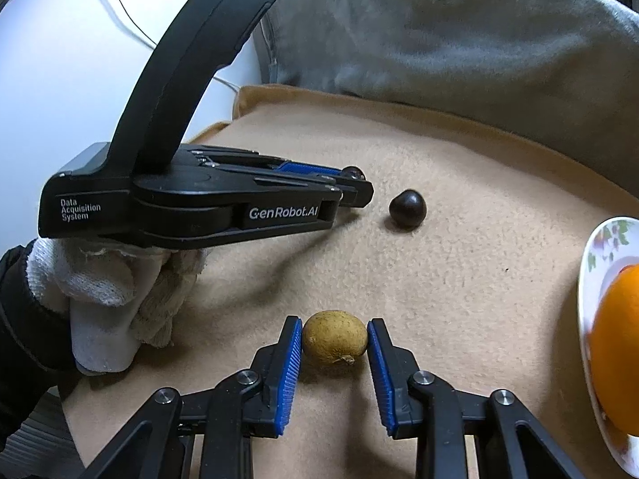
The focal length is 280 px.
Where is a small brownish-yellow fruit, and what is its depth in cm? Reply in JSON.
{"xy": [335, 337], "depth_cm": 11.7}
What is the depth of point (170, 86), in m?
0.064
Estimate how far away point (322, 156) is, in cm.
24.7
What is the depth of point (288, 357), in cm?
9.3
